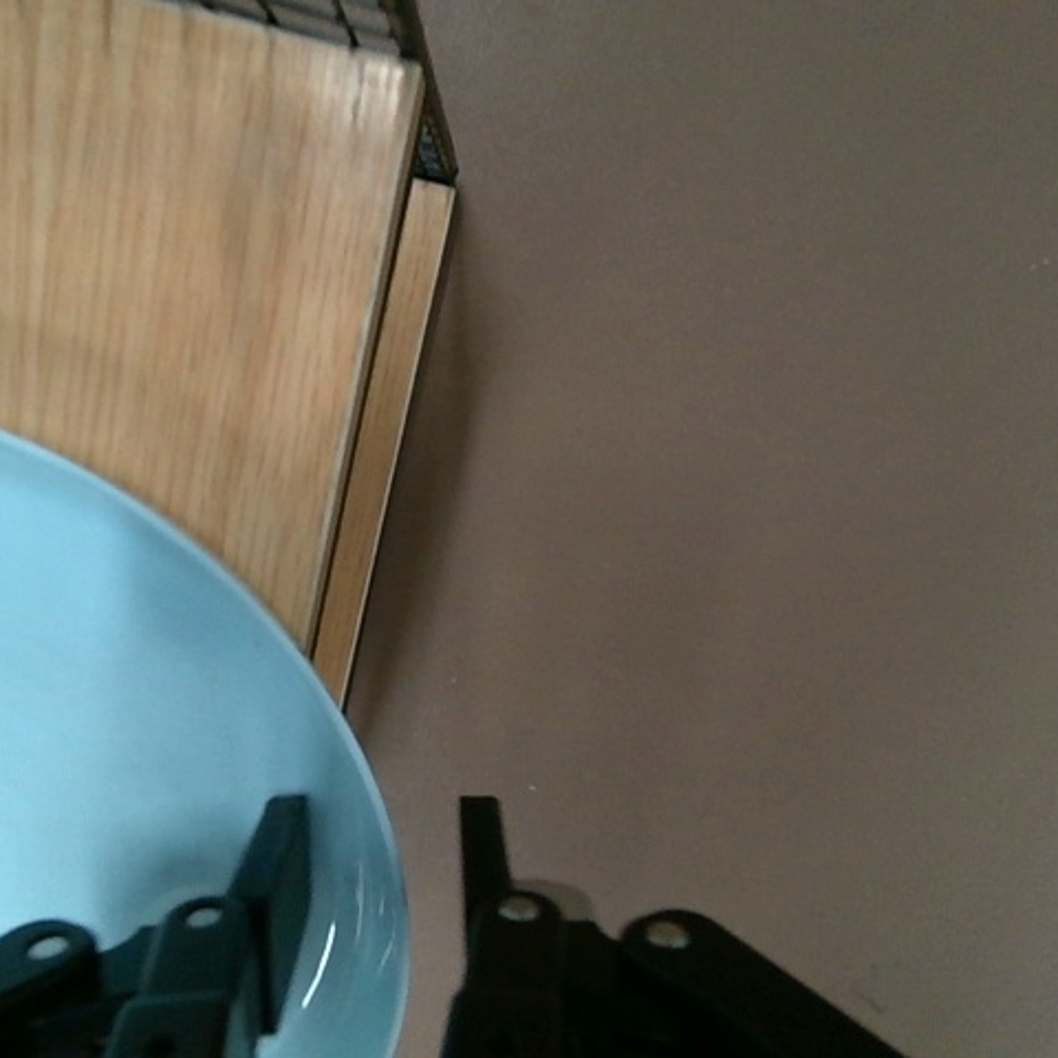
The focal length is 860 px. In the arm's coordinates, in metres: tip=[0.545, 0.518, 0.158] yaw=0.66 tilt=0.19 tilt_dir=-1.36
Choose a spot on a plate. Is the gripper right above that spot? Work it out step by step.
Plate: at (14, 706)
Spot straight below the gripper: (381, 842)
Gap right in the image ≈ -0.065 m
Gap up in the image ≈ 0.030 m
Image right, in the arm's axes = (cos(yaw), sin(yaw)) = (cos(0.66), sin(0.66)) = (0.790, 0.613)
Image up, in the arm's axes = (-sin(yaw), cos(yaw)) = (-0.613, 0.790)
Move = gap right · image right + gap up · image up = -0.065 · (0.790, 0.613) + 0.030 · (-0.613, 0.790) = (-0.070, -0.016) m
New position = tip + move = (0.545, 0.518) + (-0.070, -0.016) = (0.475, 0.502) m
Length of the move = √((-0.070)² + (-0.016)²) = 0.072 m
Lined up (within 0.02 m)? 0.072 ≥ 0.02, so no
